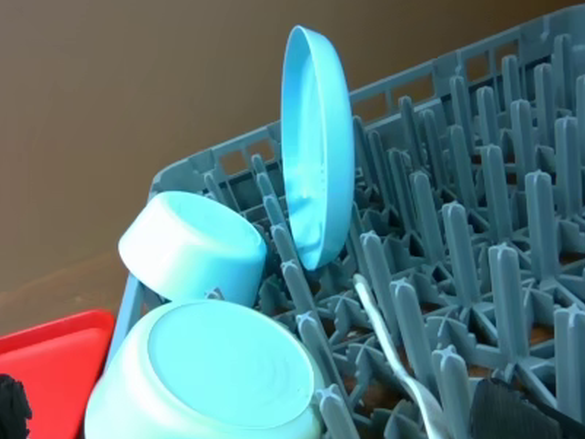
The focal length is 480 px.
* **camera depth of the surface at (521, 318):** 27 cm
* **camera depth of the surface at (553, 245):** 32 cm
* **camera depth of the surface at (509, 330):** 27 cm
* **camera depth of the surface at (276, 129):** 52 cm
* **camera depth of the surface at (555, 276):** 33 cm
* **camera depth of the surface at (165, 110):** 56 cm
